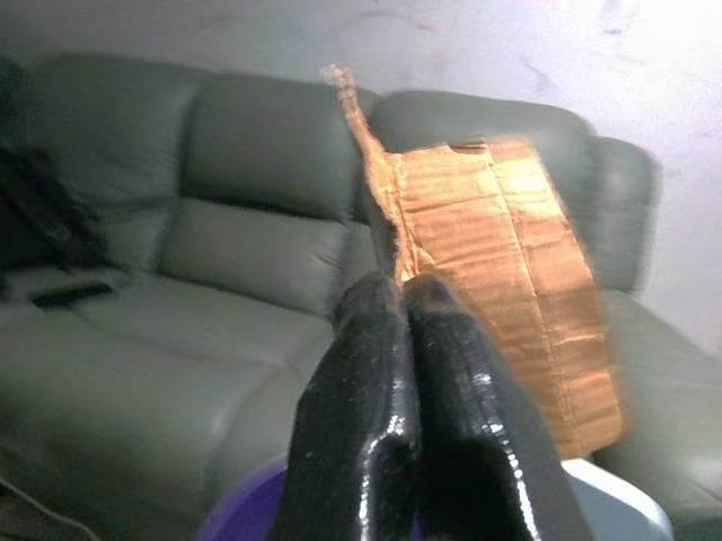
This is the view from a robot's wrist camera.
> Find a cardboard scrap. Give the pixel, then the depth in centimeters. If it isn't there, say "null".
[496, 271], 14 centimetres
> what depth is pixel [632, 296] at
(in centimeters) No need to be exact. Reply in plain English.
I'd say 93 centimetres.
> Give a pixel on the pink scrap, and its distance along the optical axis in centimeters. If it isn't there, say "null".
null
